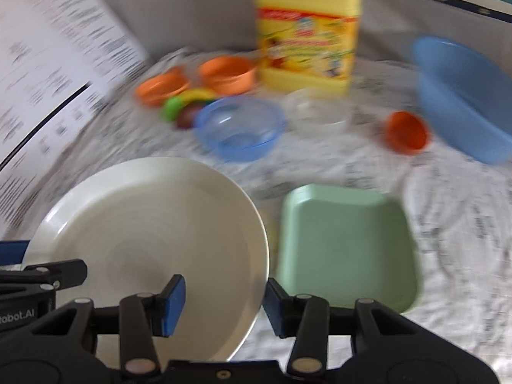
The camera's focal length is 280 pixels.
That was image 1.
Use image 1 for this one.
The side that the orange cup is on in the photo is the right.
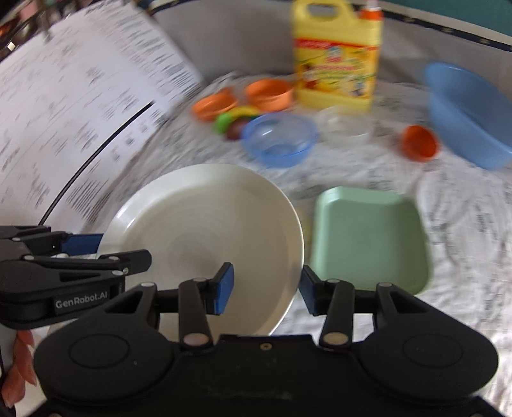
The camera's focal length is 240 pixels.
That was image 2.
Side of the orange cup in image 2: right.
